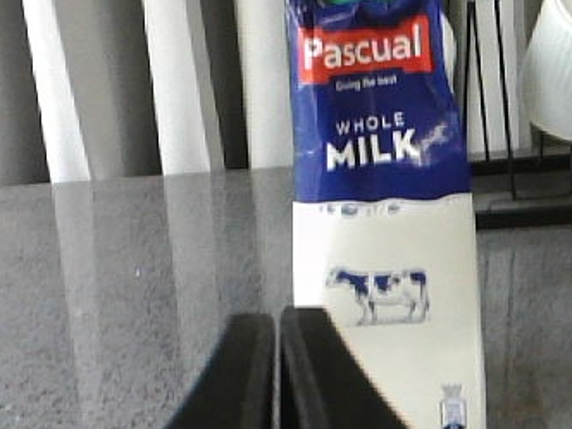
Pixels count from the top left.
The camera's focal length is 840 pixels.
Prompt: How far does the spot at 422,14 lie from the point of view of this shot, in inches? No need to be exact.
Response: 12 inches

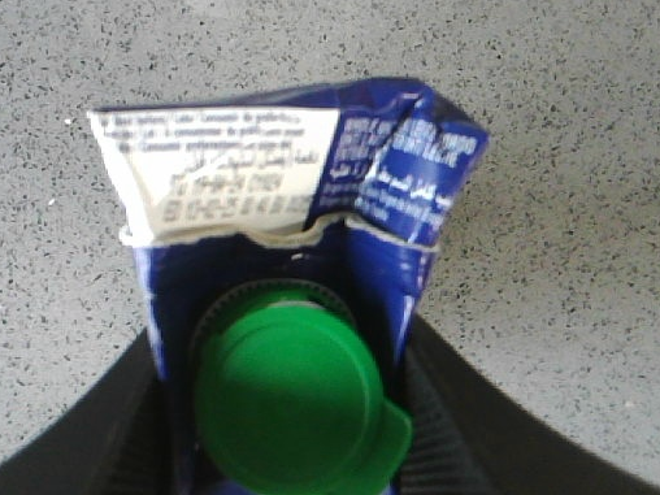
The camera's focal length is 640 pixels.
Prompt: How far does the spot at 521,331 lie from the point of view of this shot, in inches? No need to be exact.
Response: 13 inches

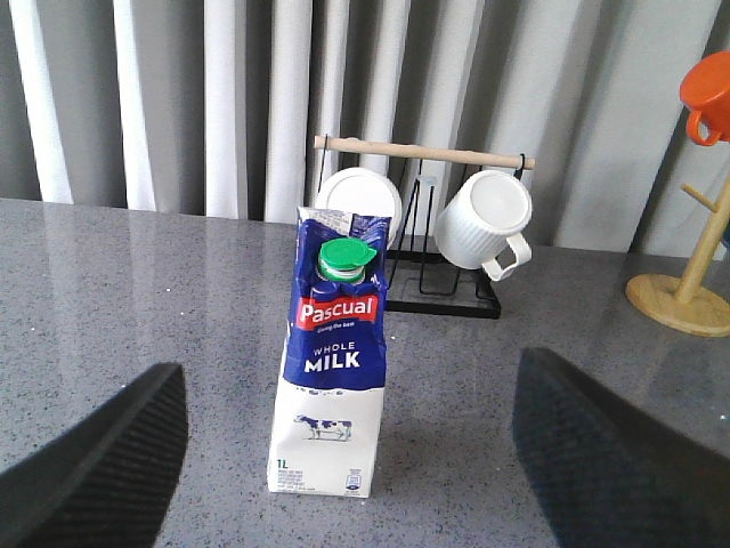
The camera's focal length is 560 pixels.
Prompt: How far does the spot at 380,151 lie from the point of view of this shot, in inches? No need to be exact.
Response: 24 inches

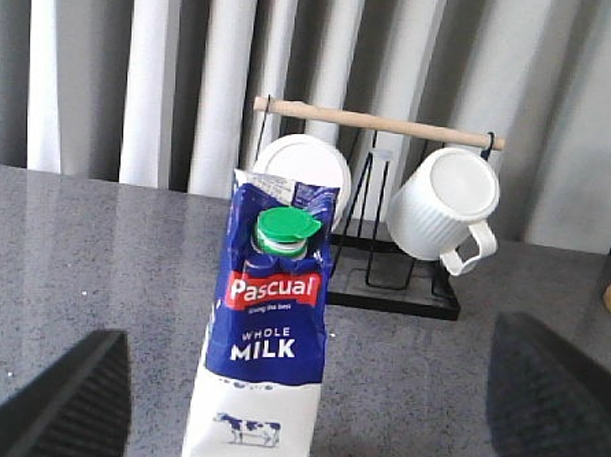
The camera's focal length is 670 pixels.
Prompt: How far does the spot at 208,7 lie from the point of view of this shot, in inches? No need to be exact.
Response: 30 inches

